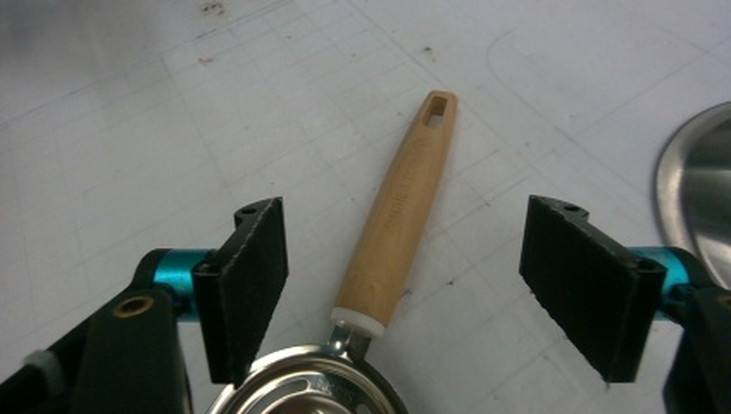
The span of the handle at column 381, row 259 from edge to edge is 21 millimeters.
